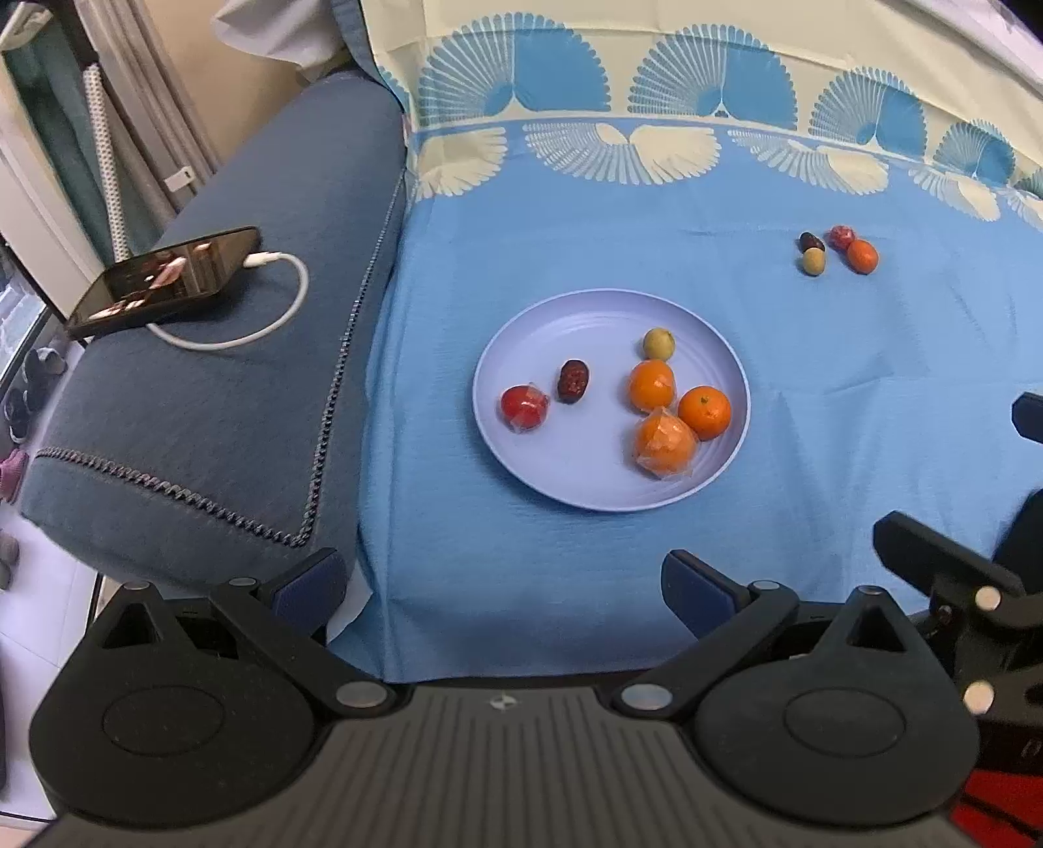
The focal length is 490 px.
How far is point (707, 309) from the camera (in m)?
0.403
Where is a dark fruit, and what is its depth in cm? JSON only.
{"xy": [573, 378], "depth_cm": 35.1}
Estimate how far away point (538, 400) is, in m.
0.335
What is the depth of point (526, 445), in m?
0.342
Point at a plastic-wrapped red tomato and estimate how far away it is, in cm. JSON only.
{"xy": [523, 404], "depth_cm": 33.4}
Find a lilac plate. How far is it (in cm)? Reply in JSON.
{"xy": [577, 457], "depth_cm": 33.4}
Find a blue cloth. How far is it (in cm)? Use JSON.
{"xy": [885, 381], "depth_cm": 32.1}
